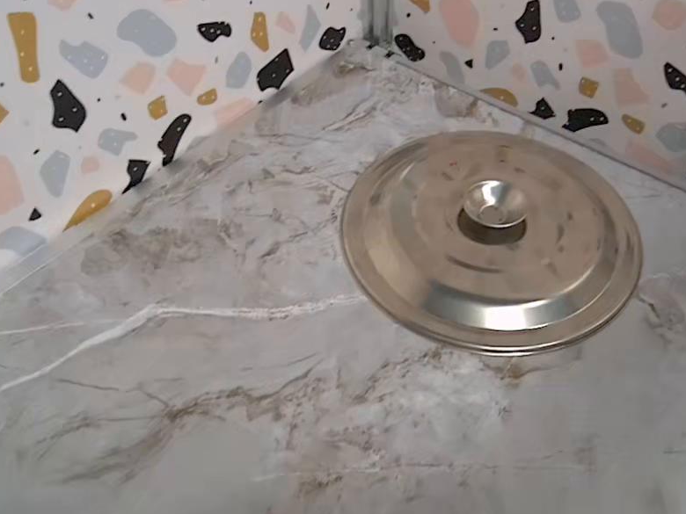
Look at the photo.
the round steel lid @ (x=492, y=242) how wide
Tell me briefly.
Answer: The real-world width of the round steel lid @ (x=492, y=242) is close to 10.2 inches.
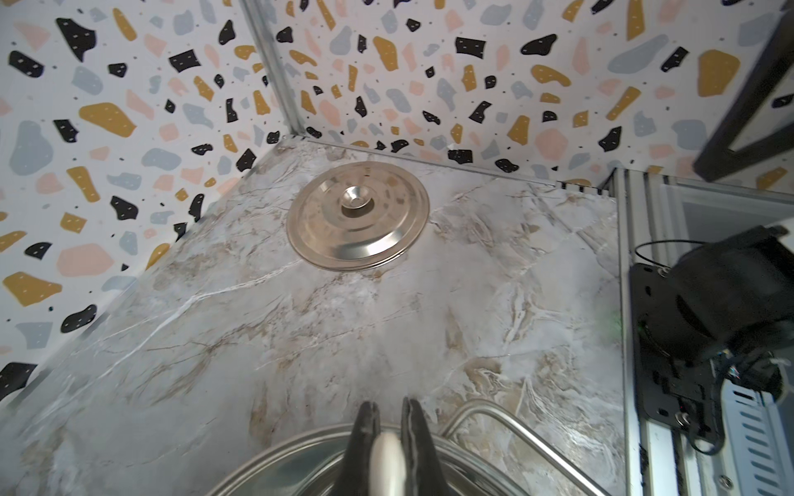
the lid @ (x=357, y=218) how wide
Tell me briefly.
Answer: The real-world width of the lid @ (x=357, y=218) is close to 10.1 inches.
